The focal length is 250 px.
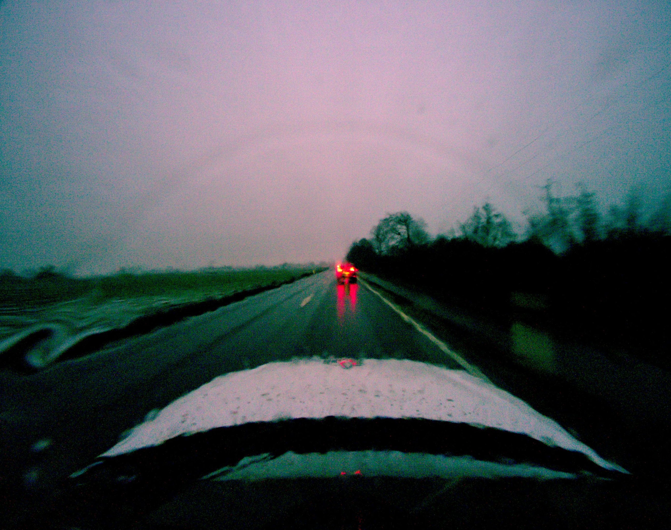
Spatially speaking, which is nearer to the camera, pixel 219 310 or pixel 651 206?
pixel 219 310

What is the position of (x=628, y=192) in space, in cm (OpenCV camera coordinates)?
(2981, -729, 2599)

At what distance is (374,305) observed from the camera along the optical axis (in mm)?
9583

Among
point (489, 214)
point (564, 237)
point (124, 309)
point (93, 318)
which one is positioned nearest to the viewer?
point (93, 318)

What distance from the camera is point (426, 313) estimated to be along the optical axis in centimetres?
849

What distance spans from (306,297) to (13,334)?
12451mm

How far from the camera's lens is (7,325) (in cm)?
1289

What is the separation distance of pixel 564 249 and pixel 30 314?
44762mm

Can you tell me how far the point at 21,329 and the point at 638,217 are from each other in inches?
1756

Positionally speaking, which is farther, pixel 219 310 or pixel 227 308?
pixel 227 308

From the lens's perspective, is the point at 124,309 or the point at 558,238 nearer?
the point at 124,309

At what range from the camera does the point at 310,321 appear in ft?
22.8

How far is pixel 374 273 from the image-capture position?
44376 mm

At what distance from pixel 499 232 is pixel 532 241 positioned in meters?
20.0

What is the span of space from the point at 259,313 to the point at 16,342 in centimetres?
949

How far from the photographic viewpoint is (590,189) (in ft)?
94.4

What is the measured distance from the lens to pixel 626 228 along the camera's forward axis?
21526 millimetres

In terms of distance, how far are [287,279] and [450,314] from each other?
25.0 meters

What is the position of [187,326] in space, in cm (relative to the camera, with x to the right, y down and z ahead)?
(-437, 178, 720)

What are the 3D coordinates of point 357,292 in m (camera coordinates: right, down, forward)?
(1.53, 2.54, 22.24)

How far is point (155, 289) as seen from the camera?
118ft

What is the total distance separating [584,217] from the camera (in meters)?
29.0

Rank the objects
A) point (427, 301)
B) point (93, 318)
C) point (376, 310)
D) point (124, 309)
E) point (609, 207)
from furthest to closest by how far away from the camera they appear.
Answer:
point (609, 207)
point (124, 309)
point (93, 318)
point (427, 301)
point (376, 310)
